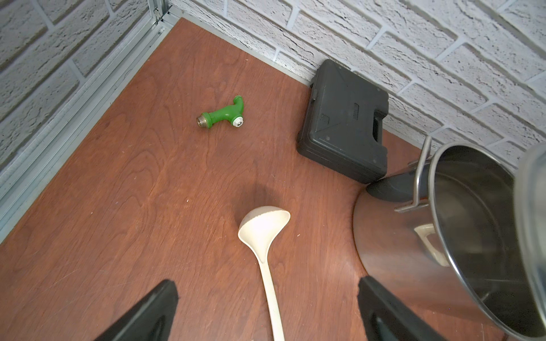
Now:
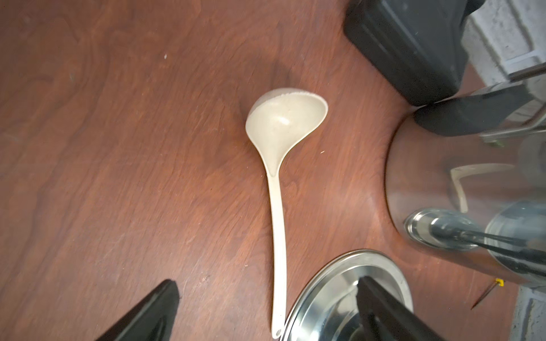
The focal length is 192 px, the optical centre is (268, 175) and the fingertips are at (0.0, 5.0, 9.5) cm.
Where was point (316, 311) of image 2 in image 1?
out of view
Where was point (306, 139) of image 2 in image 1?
[284, 229]
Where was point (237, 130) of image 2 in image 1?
[234, 234]
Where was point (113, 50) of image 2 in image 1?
[159, 205]
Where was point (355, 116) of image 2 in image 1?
[319, 202]
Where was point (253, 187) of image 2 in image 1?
[250, 273]
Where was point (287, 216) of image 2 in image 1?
[279, 292]
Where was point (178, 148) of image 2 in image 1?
[197, 256]
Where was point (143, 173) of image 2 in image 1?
[176, 278]
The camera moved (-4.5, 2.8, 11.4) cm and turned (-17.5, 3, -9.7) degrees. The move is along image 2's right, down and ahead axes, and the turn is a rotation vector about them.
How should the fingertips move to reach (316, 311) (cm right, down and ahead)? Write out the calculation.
Same point in image 1: out of view, so can't triangulate
Estimated depth ≈ 25.2 cm
Right of the camera ≈ 6.2 cm
Down from the camera ≈ 16.7 cm
Offset = (right, down, depth) - fingertips = (6.2, 16.7, 25.2) - (0.0, 5.0, 9.5) = (6.2, 11.7, 15.7) cm
Between the fingers? no
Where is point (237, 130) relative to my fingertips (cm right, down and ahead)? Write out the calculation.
Same point in image 1: (234, 234)
Lens distortion: small, but non-square pixels can throw off triangulation
Estimated depth ≈ 21.4 cm
Right of the camera ≈ -3.6 cm
Down from the camera ≈ -4.7 cm
Offset = (right, down, depth) - fingertips = (-3.6, -4.7, 21.4) - (0.0, 5.0, 9.5) = (-3.6, -9.7, 11.9) cm
Between the fingers? no
